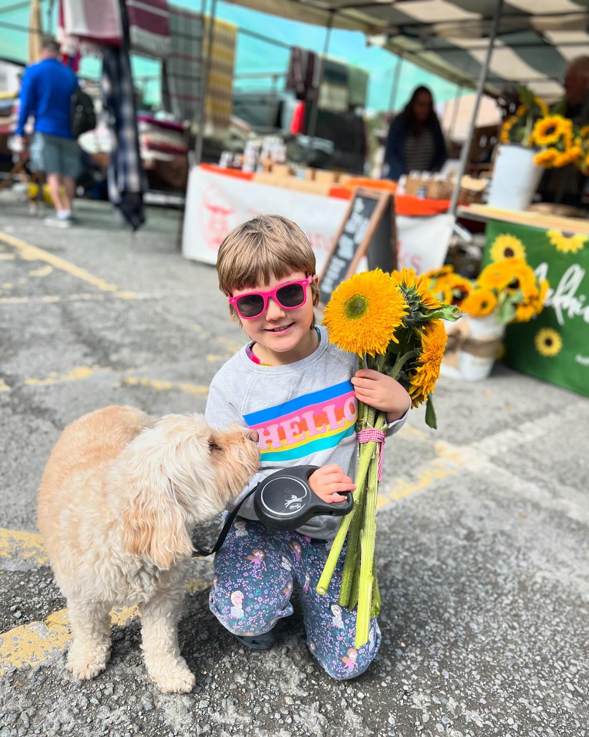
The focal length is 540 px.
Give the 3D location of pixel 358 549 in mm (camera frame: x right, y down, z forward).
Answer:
(209, 596, 1768)

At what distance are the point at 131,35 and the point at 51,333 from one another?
809 cm

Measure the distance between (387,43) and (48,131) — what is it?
5.72 metres

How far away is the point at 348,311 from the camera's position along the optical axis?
1.66 m

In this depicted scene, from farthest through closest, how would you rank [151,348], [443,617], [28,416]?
[151,348], [28,416], [443,617]

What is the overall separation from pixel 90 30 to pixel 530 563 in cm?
784

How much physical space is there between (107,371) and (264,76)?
46.3ft

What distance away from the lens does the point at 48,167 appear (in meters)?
8.09

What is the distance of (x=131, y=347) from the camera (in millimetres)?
4465

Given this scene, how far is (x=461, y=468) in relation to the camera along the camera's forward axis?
3.42 m

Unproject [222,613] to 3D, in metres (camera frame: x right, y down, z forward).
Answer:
(-0.25, 0.84, 1.84)

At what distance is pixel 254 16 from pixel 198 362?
11.3 m

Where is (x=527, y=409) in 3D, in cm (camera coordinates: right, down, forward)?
(192, 34, 441)

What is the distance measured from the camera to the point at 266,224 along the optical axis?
1.72 m

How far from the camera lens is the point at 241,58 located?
1423 cm

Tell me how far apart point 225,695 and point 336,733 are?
0.38 meters

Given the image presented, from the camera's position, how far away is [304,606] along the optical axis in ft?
6.45

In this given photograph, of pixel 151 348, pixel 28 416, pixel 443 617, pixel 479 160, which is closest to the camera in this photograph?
pixel 443 617

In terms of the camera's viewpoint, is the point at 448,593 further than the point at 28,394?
No

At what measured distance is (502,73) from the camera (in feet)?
35.5

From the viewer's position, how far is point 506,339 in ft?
17.2

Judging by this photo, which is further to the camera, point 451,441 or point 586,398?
point 586,398

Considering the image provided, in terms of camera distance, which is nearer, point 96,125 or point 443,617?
point 443,617
